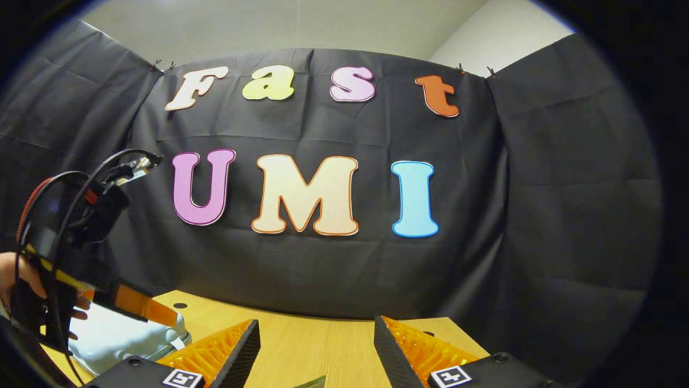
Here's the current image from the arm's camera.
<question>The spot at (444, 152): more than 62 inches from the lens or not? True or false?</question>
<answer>False</answer>
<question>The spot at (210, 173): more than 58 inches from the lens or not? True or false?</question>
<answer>False</answer>
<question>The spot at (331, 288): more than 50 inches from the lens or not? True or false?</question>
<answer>False</answer>
